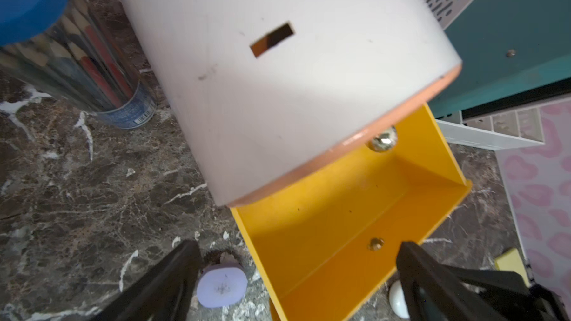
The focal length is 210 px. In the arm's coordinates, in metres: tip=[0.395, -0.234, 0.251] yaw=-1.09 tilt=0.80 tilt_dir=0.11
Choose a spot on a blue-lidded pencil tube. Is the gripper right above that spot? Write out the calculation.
Blue-lidded pencil tube: at (82, 73)
Where the gripper would land: (241, 211)
Gap right in the image ≈ -0.136 m
Gap up in the image ≈ 0.103 m
Image right, in the arm's axes = (cos(yaw), sin(yaw)) = (cos(-1.09), sin(-1.09)) = (0.462, -0.887)
Image up, in the arm's axes = (-sin(yaw), cos(yaw)) = (0.887, 0.462)
Move = gap right × image right + gap up × image up = -0.136 × (0.462, -0.887) + 0.103 × (0.887, 0.462) = (0.029, 0.168) m
Goal = tip + move = (0.395, -0.234) + (0.029, 0.168) = (0.424, -0.066) m
Distance to move = √(0.029² + 0.168²) = 0.170 m
Lined up (within 0.02 m)? 0.170 ≥ 0.02, so no
